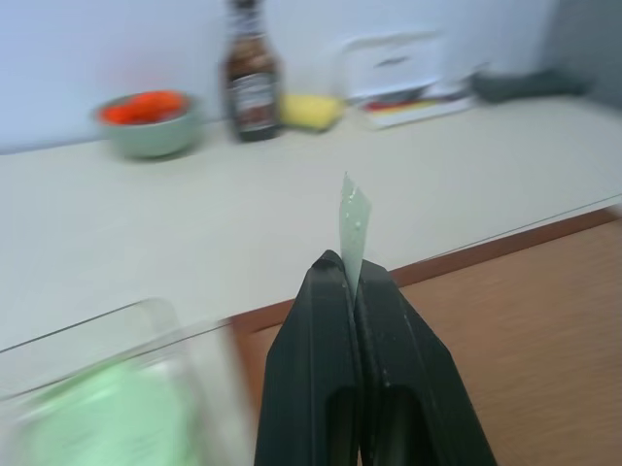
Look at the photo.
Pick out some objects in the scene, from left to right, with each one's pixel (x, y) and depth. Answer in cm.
1. orange object: [150, 107], 49.9 cm
2. light green object: [169, 443], 19.3 cm
3. brown glass bottle: [251, 81], 48.9 cm

